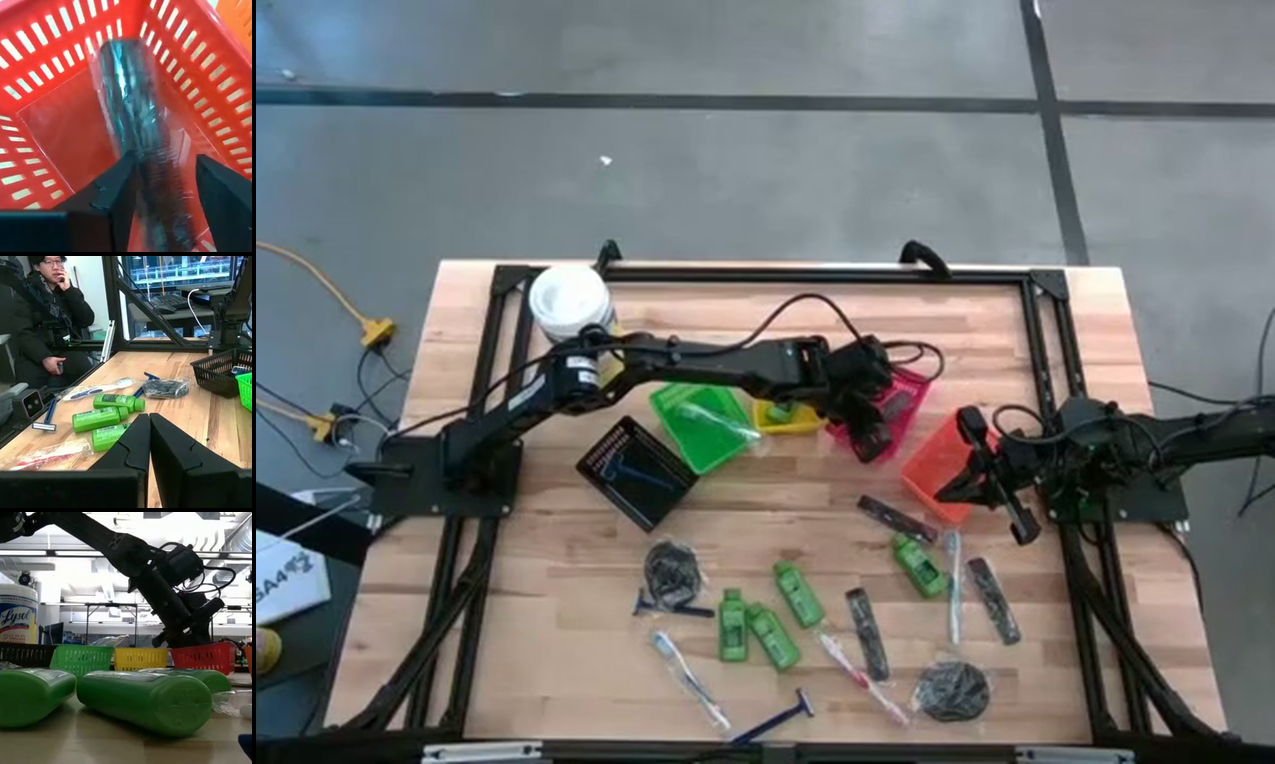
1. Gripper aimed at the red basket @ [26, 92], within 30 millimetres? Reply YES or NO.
NO
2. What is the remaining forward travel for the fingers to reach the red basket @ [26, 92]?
28 millimetres
